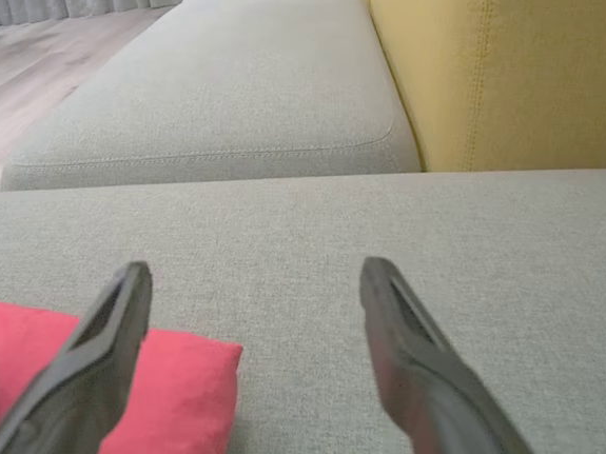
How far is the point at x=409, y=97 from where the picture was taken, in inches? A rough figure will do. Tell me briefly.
From where the picture was taken, the point at x=409, y=97 is about 30 in away.
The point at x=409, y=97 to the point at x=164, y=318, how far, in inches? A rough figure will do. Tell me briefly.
The distance separating the point at x=409, y=97 and the point at x=164, y=318 is roughly 23 in.
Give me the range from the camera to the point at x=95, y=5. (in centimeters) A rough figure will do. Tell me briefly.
The camera is separated from the point at x=95, y=5 by 366 cm.
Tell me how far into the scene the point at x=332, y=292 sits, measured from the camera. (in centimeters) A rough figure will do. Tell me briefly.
Relative to the camera, the point at x=332, y=292 sits at a depth of 32 cm.
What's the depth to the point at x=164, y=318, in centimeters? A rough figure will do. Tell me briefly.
The distance between the lens and the point at x=164, y=318 is 31 cm.
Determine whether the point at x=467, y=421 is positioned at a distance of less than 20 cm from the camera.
Yes
